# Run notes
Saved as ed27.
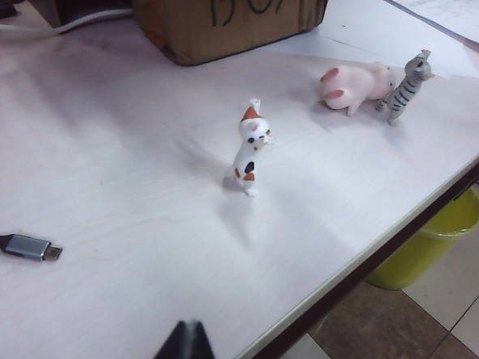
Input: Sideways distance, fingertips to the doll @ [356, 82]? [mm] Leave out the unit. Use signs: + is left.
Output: -112
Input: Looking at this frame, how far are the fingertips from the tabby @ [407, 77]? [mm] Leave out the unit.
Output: 258
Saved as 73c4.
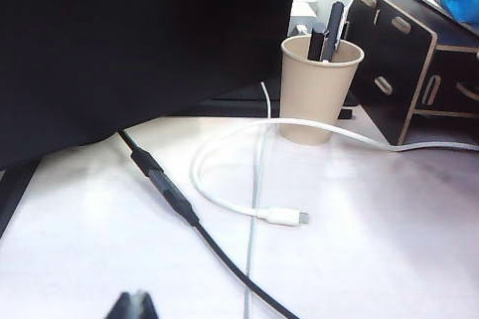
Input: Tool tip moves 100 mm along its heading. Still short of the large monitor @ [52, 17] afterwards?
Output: yes
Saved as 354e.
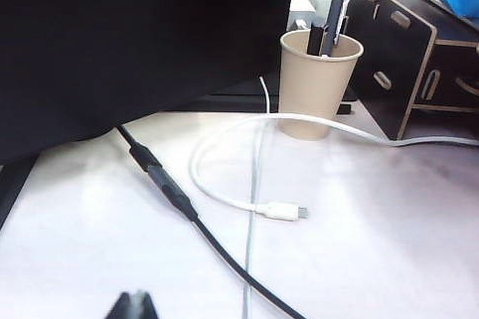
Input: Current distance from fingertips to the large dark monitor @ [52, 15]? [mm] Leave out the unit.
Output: 243
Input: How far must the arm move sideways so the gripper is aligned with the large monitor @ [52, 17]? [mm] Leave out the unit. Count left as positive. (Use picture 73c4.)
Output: +77
